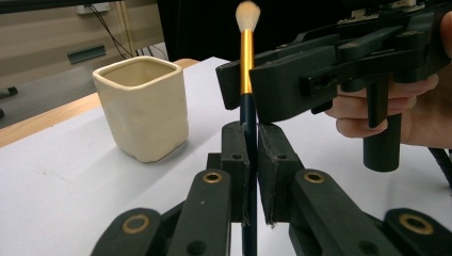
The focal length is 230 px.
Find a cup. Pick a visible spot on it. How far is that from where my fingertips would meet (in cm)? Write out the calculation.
Where the fingertips would meet: pixel (246, 143), depth ≈ 11.4 cm
Cup: pixel (140, 88), depth ≈ 23.0 cm
Forward = object depth - fingertip depth = 23.0 - 11.4 = 11.6 cm
Right of the fingertips ≈ -9.6 cm
Down from the fingertips ≈ -4.7 cm
Distance = √(forward² + right² + down²) = √(11.6² + (-9.6)² + (-4.7)²) = 15.8 cm
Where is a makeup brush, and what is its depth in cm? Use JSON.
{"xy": [246, 13], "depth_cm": 11.6}
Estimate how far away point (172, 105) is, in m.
0.272
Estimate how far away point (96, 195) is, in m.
0.255
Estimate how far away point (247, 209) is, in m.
0.088
